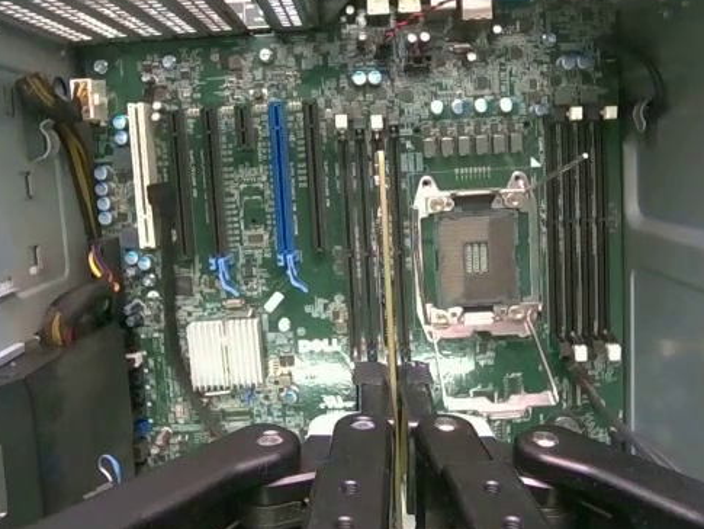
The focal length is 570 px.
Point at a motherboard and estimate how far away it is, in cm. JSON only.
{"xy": [443, 134], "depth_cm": 34.7}
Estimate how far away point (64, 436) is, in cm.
26.5
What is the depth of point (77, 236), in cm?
34.0
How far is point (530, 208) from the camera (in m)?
0.35
